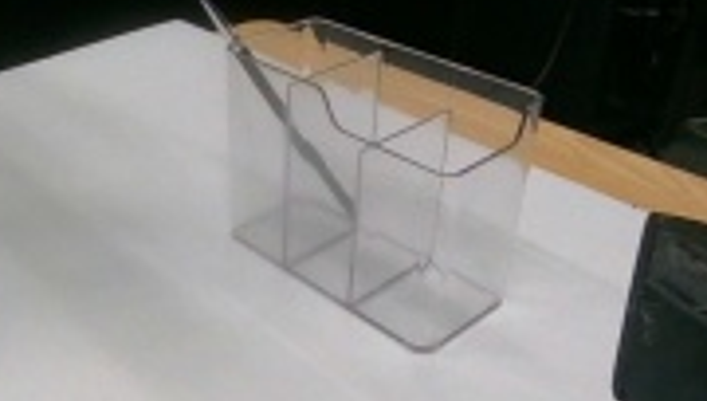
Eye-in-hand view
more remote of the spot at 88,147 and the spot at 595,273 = the spot at 88,147
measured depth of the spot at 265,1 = 1531 mm
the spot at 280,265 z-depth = 410 mm
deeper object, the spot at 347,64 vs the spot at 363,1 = the spot at 363,1
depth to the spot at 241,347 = 359 mm
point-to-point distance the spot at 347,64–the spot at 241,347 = 136 mm
